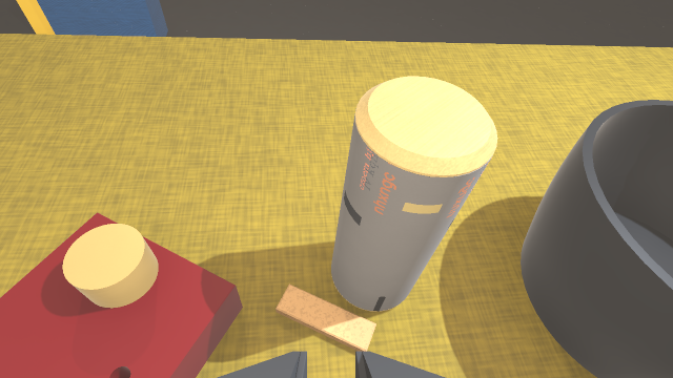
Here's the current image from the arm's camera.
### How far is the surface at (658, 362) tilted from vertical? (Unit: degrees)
8

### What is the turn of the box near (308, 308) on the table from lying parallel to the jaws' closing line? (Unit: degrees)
24

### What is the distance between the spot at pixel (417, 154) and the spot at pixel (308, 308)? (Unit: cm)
13.1

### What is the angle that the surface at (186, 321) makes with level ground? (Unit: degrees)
0

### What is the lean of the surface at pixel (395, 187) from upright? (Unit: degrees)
0

